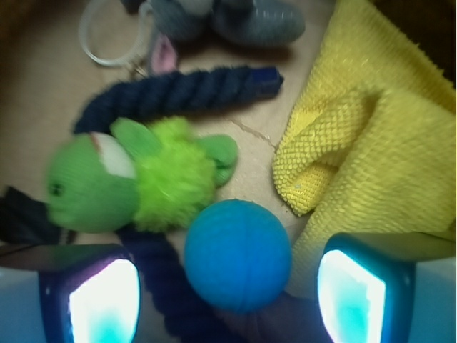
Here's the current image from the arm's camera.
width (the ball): 3.6 cm
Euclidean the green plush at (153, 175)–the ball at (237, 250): 4.1 cm
